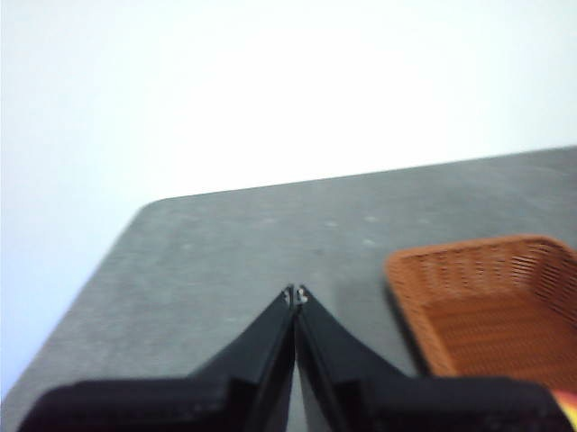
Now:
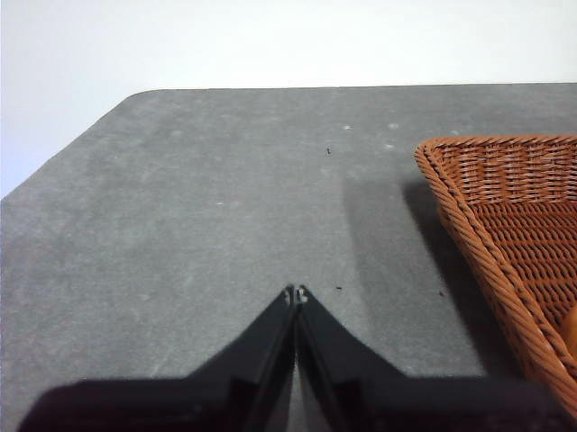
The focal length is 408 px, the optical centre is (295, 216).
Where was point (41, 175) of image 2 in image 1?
[78, 304]
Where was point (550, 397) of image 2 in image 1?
on the gripper
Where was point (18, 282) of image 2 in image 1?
hidden
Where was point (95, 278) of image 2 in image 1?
hidden
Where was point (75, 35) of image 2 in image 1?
[91, 164]
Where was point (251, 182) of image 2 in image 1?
[255, 293]
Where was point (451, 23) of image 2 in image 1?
[410, 119]
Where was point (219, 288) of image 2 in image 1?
hidden
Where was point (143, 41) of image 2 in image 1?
[150, 163]
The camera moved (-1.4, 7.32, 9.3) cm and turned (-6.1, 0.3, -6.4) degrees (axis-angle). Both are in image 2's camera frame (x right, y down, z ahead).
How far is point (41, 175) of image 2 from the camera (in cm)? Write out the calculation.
Match in image 1: (78, 304)
Lens distortion: small
With the camera's turn undone = (78, 304) rotated by (6.1, -0.3, 6.4) degrees = (72, 235)
Disparity in y = 235 - 175 = 60 px
Pixels from centre = 235 - 216 = 19 px
Depth = (focal length · move down - pixels from centre · move ahead) / disparity = (408 · 7.32 - 19 · 9.3) / 60 = (2986.56 - 176.7) / 60 = 2809.86 / 60 = 46.8 cm
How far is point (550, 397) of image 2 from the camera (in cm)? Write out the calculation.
Match in image 1: it moves with the camera, so can't triangulate
Depth by eye ≈ 5.5 cm
